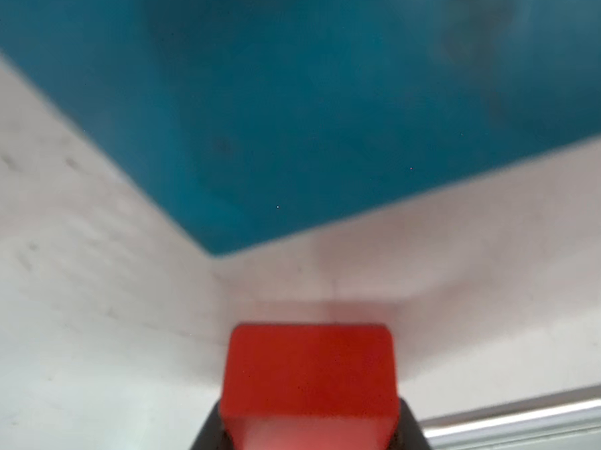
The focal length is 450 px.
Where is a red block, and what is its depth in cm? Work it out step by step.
Pixel: (311, 386)
Edge pixels: (220, 411), (397, 414)
Apparent size = √((397 - 220)² + (414 - 411)²) = 177 px
Real size ≈ 3.1 cm
Distance from the camera = focal length × real size / apparent size = 450 × 3.1 / 177 = 7.9 cm
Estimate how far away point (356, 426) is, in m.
0.080
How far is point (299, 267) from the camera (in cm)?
7.3
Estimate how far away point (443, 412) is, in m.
0.115
